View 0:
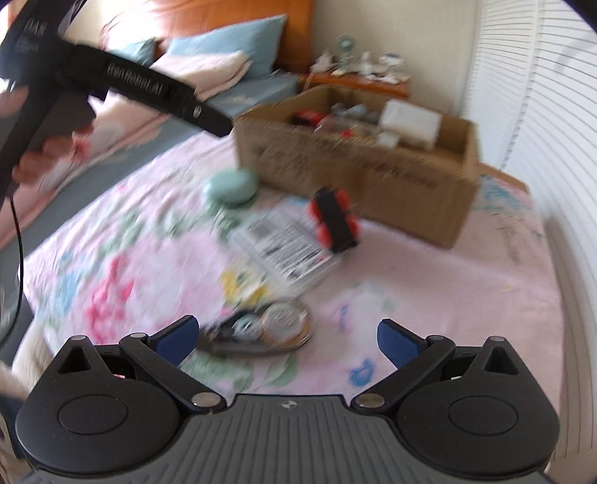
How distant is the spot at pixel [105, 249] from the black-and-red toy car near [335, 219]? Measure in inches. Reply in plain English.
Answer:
About 9.2 inches apart.
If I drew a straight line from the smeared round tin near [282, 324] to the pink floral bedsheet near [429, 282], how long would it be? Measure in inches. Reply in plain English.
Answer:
Looks like 5.0 inches.
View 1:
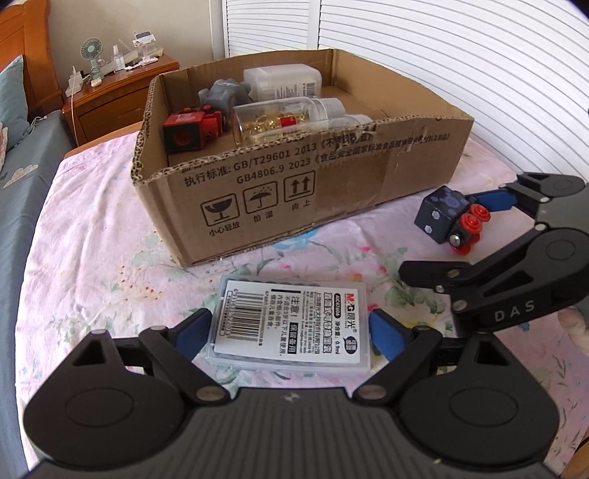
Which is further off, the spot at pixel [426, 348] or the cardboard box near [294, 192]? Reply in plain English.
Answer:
The cardboard box near [294, 192] is deeper.
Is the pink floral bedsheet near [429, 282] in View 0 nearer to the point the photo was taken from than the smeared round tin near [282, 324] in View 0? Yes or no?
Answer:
no
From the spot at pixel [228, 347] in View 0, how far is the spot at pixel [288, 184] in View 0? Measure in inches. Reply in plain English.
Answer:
I get 7.2 inches.
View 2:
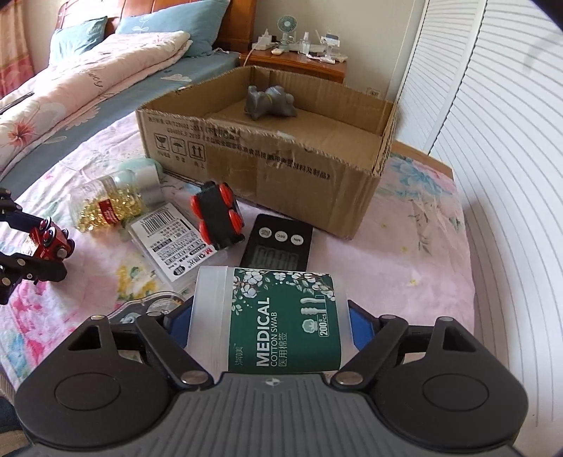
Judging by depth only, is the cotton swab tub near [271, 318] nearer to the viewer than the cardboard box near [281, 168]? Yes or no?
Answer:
yes
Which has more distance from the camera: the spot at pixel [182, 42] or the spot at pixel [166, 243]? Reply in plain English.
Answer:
The spot at pixel [182, 42] is the more distant one.
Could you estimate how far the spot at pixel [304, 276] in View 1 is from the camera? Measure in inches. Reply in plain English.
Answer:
Roughly 6.9 inches.
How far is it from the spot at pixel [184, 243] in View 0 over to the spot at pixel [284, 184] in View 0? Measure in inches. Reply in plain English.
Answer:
4.7 inches
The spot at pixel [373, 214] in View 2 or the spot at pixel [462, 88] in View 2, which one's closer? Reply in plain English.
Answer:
The spot at pixel [373, 214] in View 2, it seems.
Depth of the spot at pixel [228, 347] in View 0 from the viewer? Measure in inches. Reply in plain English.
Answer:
I'd say 6.8 inches.
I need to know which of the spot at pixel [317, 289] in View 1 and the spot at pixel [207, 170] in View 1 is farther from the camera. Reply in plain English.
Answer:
That would be the spot at pixel [317, 289] in View 1.
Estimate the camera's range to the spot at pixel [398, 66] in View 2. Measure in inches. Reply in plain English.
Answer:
Approximately 42.8 inches.
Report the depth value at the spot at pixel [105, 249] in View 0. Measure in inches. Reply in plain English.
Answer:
About 9.8 inches.
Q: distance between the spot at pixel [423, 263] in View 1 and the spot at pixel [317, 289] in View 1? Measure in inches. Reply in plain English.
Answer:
That's roughly 2.7 inches.
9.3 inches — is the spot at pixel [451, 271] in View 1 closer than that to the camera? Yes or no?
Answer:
yes
